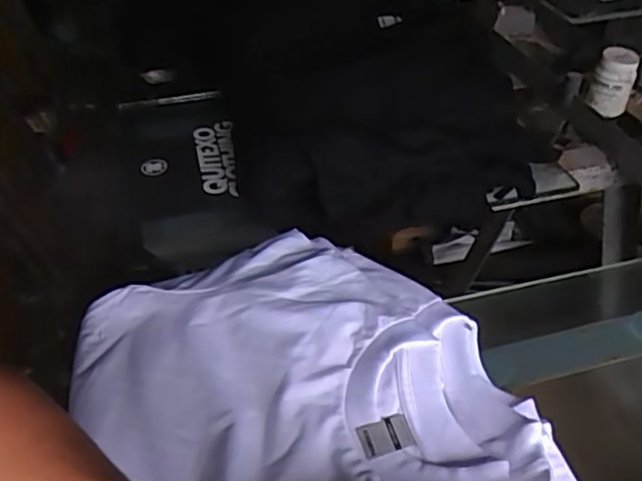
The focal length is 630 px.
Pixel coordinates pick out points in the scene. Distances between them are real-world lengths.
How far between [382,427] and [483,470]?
0.084m

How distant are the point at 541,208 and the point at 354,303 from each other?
1958 millimetres

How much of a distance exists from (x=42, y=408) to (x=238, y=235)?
46.4 cm

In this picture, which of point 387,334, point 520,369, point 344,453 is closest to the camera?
point 344,453

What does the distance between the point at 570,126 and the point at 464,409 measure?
2.502 ft

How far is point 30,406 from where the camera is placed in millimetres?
350

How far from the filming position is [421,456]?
0.510 m

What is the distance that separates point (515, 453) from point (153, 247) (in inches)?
19.84

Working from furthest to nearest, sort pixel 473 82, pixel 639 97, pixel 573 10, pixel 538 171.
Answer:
pixel 573 10 → pixel 639 97 → pixel 538 171 → pixel 473 82

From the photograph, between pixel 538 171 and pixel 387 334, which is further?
pixel 538 171

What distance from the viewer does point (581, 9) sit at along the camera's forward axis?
1.631m

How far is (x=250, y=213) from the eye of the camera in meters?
0.815

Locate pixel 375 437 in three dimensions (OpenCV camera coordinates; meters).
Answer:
(0.043, 0.157, 0.522)

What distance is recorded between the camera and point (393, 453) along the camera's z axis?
51.2cm

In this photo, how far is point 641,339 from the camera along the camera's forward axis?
2.318ft

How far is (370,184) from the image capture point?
31.77 inches

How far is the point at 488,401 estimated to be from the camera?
547mm

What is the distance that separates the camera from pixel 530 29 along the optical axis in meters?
1.484

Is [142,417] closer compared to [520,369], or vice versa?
[142,417]

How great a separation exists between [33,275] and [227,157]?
1.207 m

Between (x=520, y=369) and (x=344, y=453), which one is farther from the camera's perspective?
(x=520, y=369)

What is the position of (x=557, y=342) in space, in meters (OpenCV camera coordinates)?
(0.253, 0.107, 0.690)

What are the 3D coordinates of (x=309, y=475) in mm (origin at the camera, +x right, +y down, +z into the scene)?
(-10, 181, 508)
